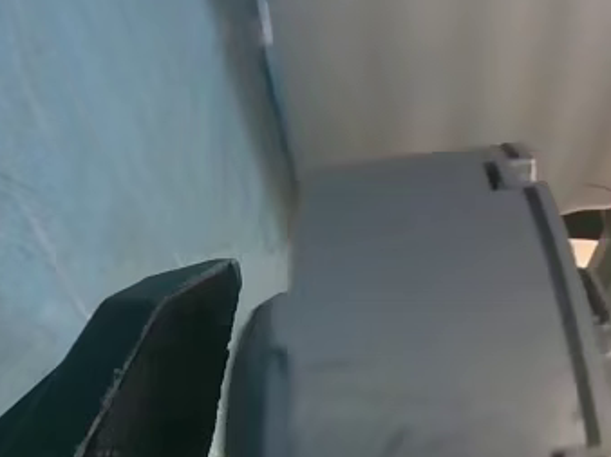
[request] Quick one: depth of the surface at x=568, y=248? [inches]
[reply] The camera is 3.2 inches from the surface at x=568, y=248.
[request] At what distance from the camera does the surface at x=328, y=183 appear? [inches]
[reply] The surface at x=328, y=183 sits about 3.8 inches away.
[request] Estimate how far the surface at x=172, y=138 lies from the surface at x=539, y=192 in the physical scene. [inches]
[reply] 11.5 inches
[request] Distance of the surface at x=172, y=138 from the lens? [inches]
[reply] The camera is 14.3 inches from the surface at x=172, y=138.
